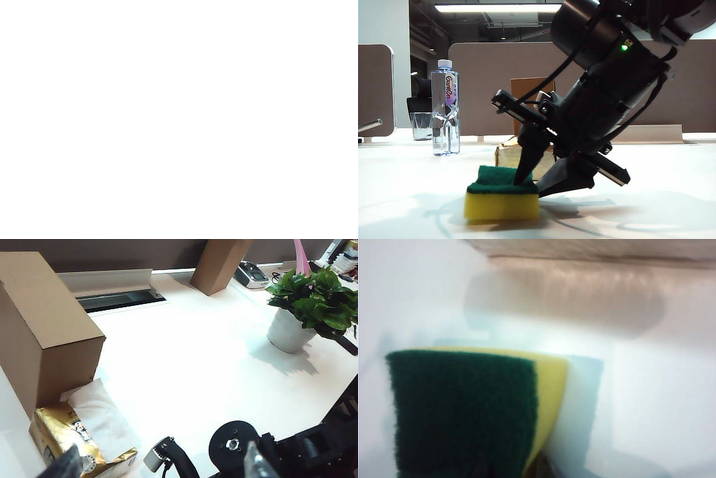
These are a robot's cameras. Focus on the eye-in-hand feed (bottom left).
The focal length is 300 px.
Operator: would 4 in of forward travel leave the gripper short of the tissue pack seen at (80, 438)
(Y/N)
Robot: Y
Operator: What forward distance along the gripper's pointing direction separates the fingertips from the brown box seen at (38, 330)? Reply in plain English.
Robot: Only counting the approach direction, the brown box seen at (38, 330) is forward of the fingertip plane by 28.8 cm.
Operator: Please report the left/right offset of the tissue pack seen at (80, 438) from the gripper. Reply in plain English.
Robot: The side-to-side move that centers the gripper on the tissue pack seen at (80, 438) is 15.0 cm to the left.
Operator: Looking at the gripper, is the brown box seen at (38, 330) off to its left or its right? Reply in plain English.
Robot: With respect to the fingers, the brown box seen at (38, 330) is located on the left.
